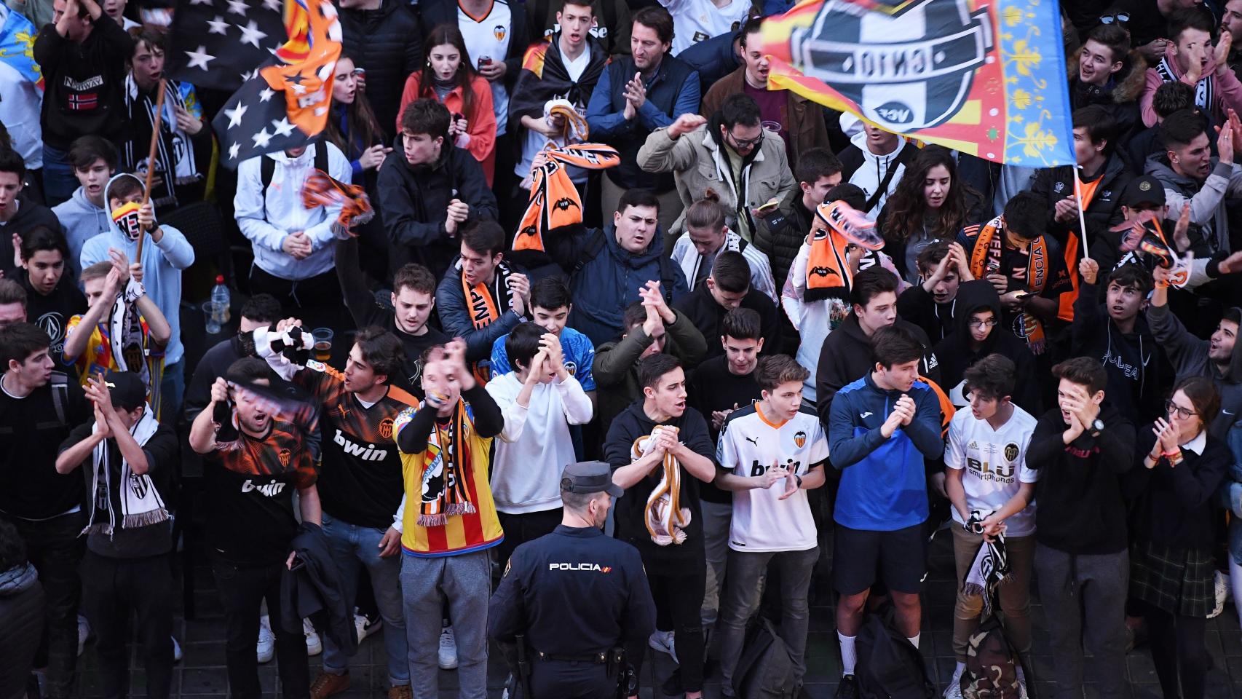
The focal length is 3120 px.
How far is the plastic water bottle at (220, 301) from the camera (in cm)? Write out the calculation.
Endpoints: (220, 274), (220, 328)
Physical span ≈ 36.2 cm
Apparent span = 328 − 274 = 54 px
Depth = focal length × physical span ÷ apparent span = 3120 × 36.2 ÷ 54 = 2091.6 cm
